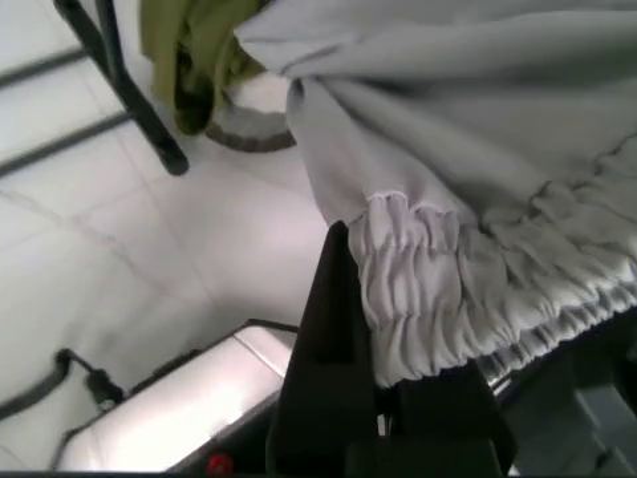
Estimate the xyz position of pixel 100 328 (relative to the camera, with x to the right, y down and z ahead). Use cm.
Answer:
(-36.4, 15.0, 71.8)

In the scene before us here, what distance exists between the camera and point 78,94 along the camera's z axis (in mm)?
787

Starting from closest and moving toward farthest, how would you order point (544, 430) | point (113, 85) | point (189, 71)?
point (544, 430)
point (189, 71)
point (113, 85)

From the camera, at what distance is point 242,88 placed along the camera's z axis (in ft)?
1.53

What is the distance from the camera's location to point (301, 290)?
2.751 feet

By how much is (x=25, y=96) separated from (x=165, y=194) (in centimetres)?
29.1

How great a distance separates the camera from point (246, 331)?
0.55 metres

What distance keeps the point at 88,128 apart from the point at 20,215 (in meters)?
0.19

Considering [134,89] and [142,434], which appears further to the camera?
[134,89]

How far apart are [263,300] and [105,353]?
27.9cm

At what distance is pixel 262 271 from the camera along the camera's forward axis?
82.5 centimetres

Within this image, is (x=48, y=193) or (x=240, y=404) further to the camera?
(x=48, y=193)

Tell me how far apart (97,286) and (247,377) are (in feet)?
1.19

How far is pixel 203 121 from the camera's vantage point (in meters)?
0.51

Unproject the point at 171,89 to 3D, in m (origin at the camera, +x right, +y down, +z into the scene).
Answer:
(-0.161, -0.164, 0.474)

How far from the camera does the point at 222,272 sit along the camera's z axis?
2.628 ft

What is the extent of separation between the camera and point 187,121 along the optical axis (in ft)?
1.67

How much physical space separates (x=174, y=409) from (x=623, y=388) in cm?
45.7

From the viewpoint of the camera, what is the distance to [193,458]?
492 millimetres

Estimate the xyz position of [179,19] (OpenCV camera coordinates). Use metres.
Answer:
(-0.131, -0.208, 0.407)

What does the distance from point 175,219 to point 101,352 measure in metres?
0.26

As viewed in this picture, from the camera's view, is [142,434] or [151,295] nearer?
[142,434]

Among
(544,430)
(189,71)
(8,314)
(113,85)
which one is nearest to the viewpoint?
(544,430)
